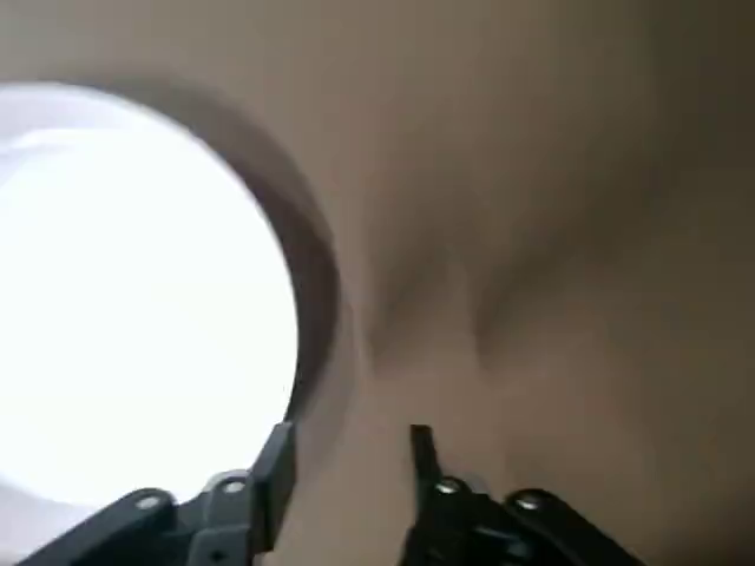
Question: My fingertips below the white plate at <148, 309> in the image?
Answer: Yes

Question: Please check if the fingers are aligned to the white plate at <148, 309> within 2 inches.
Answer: No

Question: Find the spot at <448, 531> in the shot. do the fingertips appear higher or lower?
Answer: Higher

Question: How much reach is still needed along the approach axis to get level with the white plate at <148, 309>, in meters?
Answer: Roughly 0.042 meters

